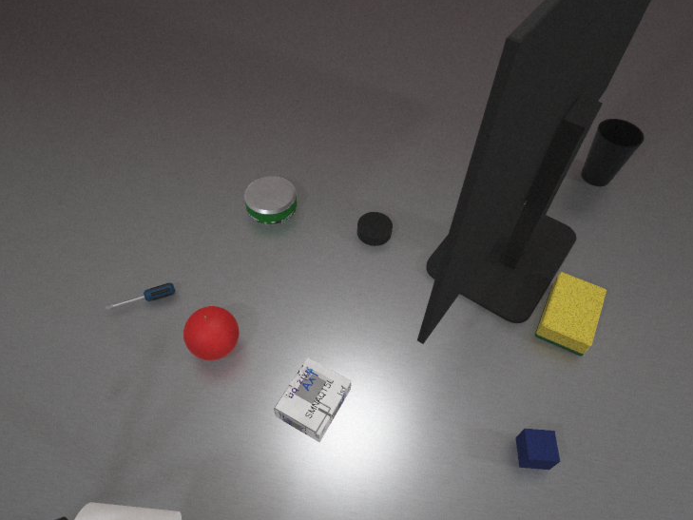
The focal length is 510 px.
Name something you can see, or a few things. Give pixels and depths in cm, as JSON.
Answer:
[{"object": "cup", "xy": [608, 153], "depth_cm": 85.1}, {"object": "screwdriver", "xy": [149, 295], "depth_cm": 73.8}, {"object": "can", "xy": [270, 200], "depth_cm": 83.0}, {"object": "monitor", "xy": [532, 149], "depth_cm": 51.7}]

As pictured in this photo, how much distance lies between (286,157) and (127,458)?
1.840 ft

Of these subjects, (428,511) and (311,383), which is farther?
(311,383)

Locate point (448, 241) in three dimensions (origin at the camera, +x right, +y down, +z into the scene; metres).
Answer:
(0.084, -0.015, 0.428)

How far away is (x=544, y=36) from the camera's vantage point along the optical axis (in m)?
0.32

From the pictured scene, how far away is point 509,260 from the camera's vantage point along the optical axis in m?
0.78

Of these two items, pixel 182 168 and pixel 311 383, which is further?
pixel 182 168

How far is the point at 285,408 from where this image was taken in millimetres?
630

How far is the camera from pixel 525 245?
0.74 meters

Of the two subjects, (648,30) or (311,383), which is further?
(648,30)

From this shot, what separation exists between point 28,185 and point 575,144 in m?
0.86

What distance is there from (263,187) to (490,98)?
22.66 inches

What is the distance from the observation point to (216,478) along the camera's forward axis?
1.994ft

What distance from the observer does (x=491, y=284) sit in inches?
30.46

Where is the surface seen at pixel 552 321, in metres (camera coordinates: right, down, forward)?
(0.282, 0.085, 0.711)

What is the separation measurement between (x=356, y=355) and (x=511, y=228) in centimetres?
33.8

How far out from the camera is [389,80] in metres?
1.09

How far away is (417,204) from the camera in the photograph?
2.886 ft
